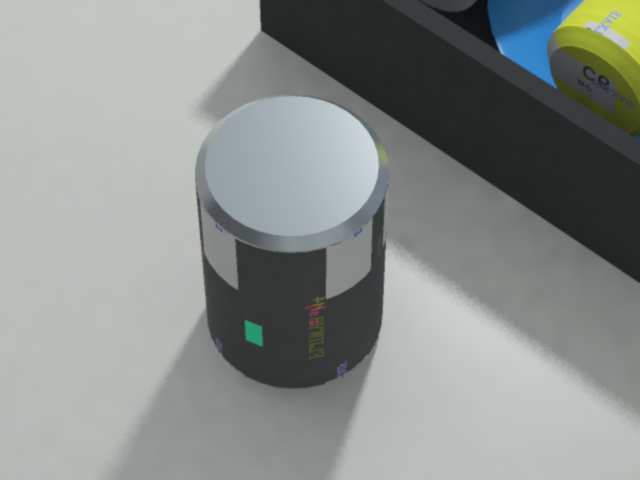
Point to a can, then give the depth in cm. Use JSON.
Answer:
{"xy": [293, 239], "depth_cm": 75.5}

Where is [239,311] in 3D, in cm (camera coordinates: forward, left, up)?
(80.3, 3.2, -2.8)

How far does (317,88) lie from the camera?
3.067ft

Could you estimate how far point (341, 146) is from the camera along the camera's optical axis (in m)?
0.779

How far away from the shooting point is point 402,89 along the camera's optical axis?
903 mm

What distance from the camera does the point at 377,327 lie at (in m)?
0.844

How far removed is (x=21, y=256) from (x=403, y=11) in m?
0.196

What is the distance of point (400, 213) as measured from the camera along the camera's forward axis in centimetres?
89.5

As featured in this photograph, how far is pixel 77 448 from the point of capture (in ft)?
2.722

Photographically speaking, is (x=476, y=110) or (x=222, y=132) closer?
(x=222, y=132)

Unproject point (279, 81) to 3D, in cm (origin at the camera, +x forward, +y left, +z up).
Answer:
(93.7, 1.9, 7.3)

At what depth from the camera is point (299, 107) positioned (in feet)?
2.589

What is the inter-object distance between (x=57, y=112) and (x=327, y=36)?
0.419 ft

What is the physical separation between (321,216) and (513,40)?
8.00 inches

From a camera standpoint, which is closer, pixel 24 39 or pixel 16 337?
pixel 16 337

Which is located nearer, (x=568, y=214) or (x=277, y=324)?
(x=277, y=324)

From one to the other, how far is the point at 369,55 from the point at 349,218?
0.161 meters

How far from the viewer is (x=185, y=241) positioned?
2.910ft
